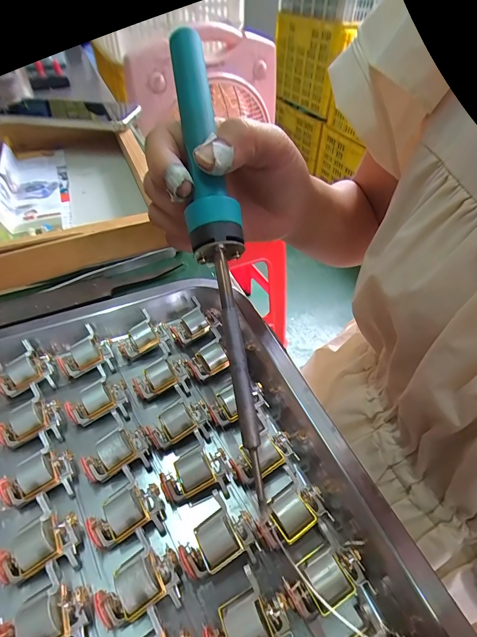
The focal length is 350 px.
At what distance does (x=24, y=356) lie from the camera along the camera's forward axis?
217mm

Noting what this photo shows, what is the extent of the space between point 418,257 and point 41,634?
0.243 m

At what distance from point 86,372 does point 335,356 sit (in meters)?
0.264

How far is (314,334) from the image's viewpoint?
133.6 centimetres

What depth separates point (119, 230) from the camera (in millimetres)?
285

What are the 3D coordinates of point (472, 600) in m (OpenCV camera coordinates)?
(0.169, 0.204, 0.256)

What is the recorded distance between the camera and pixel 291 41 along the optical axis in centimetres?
175.5

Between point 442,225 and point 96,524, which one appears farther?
point 442,225

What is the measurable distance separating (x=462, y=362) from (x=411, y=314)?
0.120 ft

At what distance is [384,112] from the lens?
0.726ft

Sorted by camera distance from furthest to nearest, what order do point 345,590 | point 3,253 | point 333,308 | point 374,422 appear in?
point 333,308 > point 374,422 > point 3,253 > point 345,590

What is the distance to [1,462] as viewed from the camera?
7.55 inches

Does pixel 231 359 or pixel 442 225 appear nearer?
pixel 231 359

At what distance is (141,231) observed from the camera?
0.955 ft

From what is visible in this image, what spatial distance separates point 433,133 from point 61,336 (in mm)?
268

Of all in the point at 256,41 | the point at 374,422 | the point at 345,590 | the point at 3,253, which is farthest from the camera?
the point at 256,41

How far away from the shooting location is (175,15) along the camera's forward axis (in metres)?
0.841

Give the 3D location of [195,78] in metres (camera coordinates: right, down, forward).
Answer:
(-0.022, -0.126, 0.186)

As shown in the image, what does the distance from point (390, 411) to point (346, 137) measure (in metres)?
1.743

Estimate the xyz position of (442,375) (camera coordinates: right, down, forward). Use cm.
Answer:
(11.0, 3.1, 19.1)

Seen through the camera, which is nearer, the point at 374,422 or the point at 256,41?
the point at 374,422

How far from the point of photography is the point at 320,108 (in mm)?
1791

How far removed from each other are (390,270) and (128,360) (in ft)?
0.580
